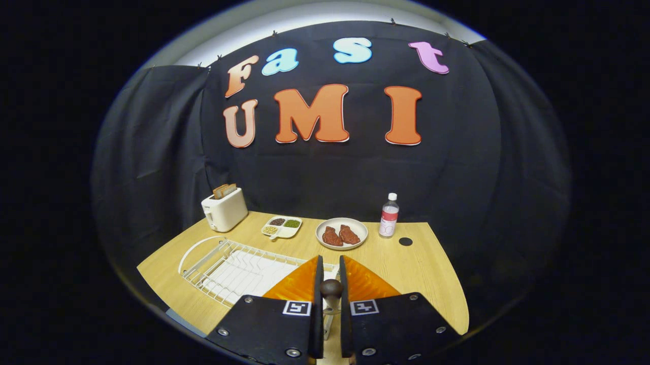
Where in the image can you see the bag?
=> I can't find the bag in this picture.
Distance from camera: which is greater, pixel (392, 100) or pixel (207, 118)?
=> pixel (207, 118)
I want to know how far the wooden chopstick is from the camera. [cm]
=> I can't answer that: there isn't a wooden chopstick in the photo.
i need the depth for the white dish rack
[cm]
=> 38.9cm
